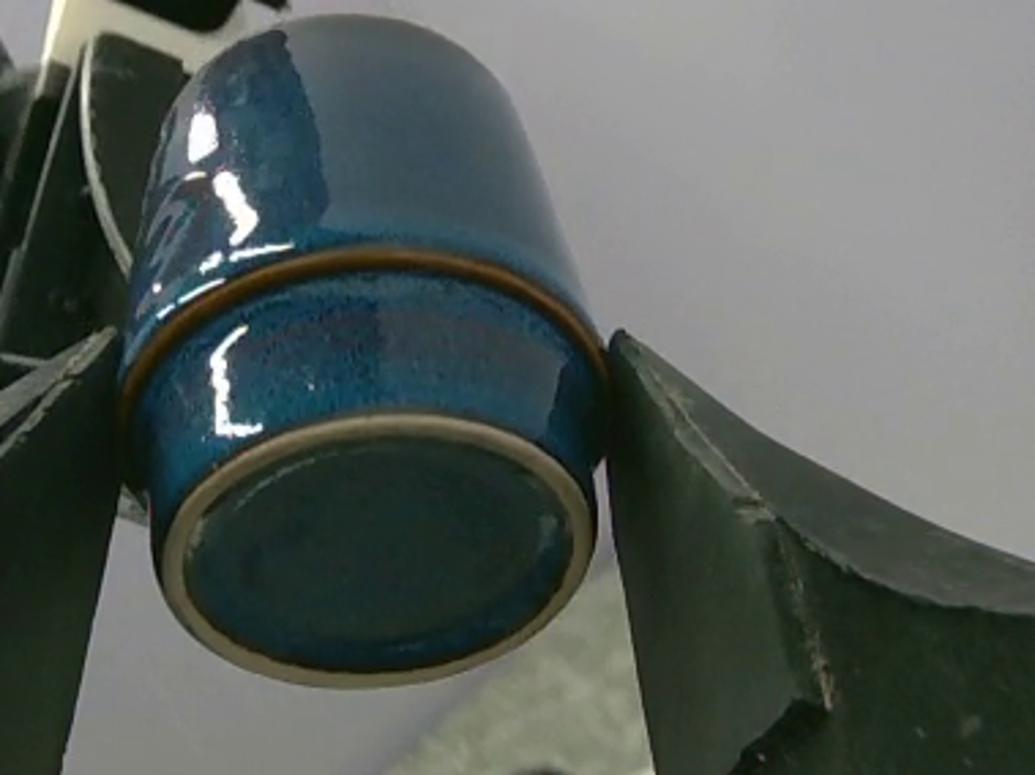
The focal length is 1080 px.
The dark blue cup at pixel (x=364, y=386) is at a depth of 0.109 meters.
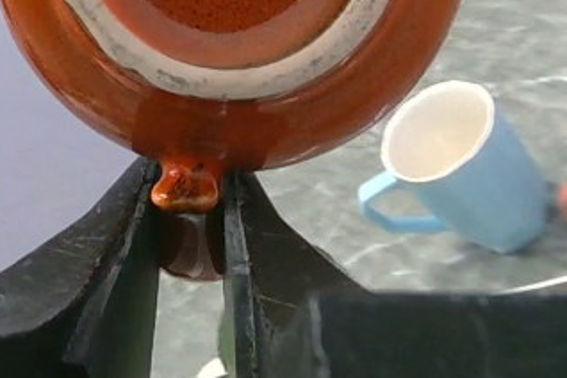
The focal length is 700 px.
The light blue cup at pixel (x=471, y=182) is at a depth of 0.444 meters.
